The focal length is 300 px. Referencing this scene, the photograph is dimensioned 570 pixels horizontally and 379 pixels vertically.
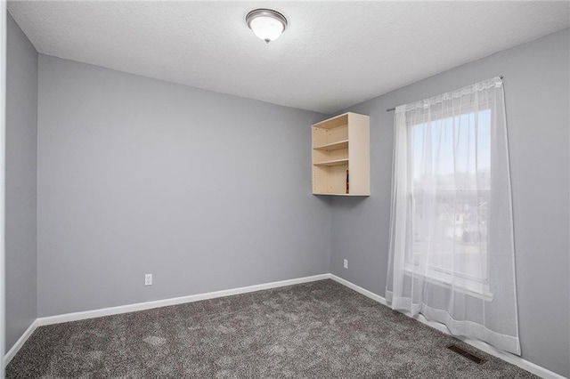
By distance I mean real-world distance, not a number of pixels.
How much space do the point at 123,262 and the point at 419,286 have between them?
9.96ft

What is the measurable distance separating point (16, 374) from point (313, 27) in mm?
3208

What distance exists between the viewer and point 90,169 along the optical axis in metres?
2.92

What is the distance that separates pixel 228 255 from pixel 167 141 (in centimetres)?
154

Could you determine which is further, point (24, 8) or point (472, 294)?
point (472, 294)

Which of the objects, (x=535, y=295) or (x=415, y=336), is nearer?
(x=535, y=295)

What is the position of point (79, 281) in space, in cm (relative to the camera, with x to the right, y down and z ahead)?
(-199, 89, 288)

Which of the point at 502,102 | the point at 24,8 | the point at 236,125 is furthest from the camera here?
the point at 236,125

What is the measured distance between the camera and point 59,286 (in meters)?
2.80

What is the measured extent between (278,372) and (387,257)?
1.91 m

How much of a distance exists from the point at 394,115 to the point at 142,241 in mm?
3109

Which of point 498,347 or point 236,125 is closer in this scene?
point 498,347

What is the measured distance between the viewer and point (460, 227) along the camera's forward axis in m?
2.66

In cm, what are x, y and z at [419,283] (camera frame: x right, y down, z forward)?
(136, 95, 299)

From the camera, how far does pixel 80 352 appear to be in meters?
2.33

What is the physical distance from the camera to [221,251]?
143 inches

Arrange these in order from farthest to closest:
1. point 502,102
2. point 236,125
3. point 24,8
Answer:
1. point 236,125
2. point 502,102
3. point 24,8

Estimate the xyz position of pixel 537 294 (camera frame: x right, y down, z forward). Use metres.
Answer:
(1.87, 0.78, 2.21)

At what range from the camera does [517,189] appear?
2.33 metres

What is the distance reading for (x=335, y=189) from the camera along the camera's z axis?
170 inches

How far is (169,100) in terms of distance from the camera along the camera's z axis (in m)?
3.32

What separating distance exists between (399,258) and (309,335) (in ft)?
4.19

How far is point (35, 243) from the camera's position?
2674mm
